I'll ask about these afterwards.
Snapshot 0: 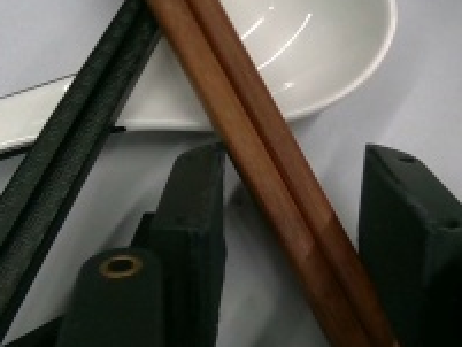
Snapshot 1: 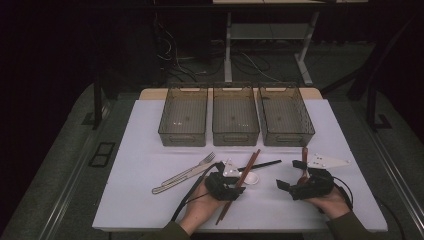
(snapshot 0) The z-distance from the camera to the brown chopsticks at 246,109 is nine centimetres.
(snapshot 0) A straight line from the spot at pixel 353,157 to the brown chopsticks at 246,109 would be four centimetres long.
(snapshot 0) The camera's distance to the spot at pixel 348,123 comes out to thirteen centimetres.
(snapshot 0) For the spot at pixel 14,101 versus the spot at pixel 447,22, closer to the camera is the spot at pixel 14,101.
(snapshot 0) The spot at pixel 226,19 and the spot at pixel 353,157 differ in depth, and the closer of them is the spot at pixel 226,19.
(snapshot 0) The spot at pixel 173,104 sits eleven centimetres from the camera.
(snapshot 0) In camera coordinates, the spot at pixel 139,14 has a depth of ten centimetres.
